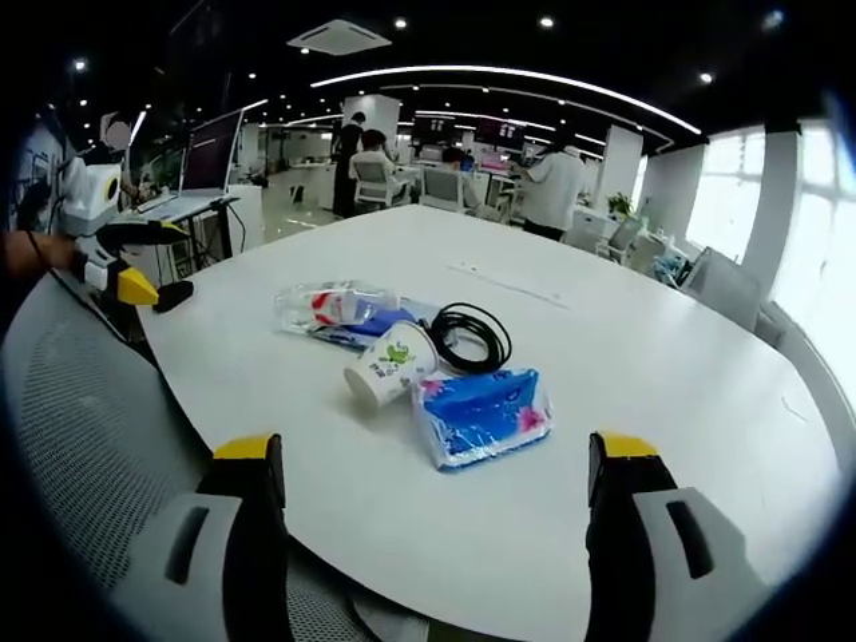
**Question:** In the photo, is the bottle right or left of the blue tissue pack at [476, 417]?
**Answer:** Left

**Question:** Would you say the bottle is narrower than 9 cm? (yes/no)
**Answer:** Yes

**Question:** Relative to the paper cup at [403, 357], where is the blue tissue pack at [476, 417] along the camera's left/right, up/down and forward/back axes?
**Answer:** Right 7.2 cm, down 5.9 cm, back 1.3 cm

